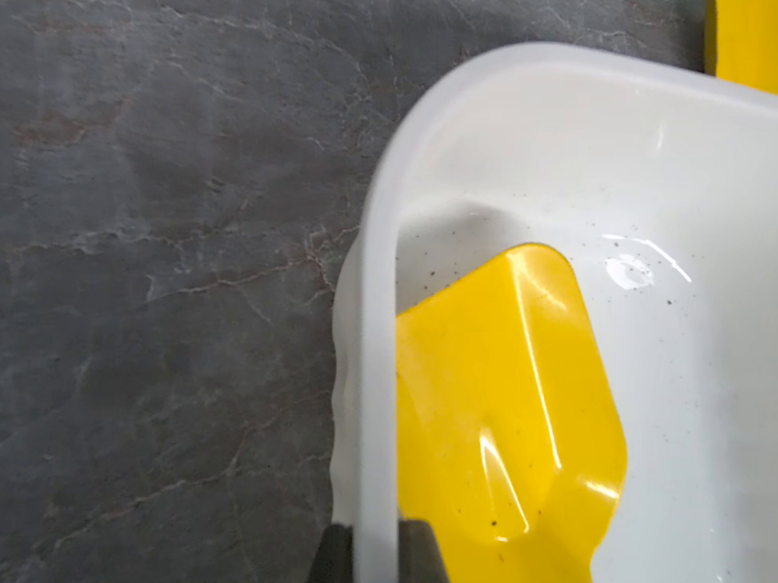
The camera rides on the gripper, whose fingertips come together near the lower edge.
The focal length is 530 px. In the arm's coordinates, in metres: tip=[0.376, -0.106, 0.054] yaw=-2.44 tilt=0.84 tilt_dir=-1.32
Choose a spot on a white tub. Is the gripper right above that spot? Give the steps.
White tub: at (751, 173)
Where the gripper would land: (285, 518)
Error right in the image ≈ 0.118 m
Error up in the image ≈ 0.089 m
Image right, in the arm's axes = (cos(yaw), sin(yaw)) = (cos(-2.44), sin(-2.44)) = (-0.764, -0.645)
Image up, in the arm's axes = (-sin(yaw), cos(yaw)) = (0.645, -0.764)
Move = error right × image right + error up × image up = 0.118 × (-0.764, -0.645) + 0.089 × (0.645, -0.764) = (-0.033, -0.144) m
Goal = tip + move = (0.376, -0.106) + (-0.033, -0.144) = (0.343, -0.250) m
Distance to move = √((-0.033)² + (-0.144)²) = 0.148 m
Lined up (within 0.02 m)? 0.148 ≥ 0.02, so no
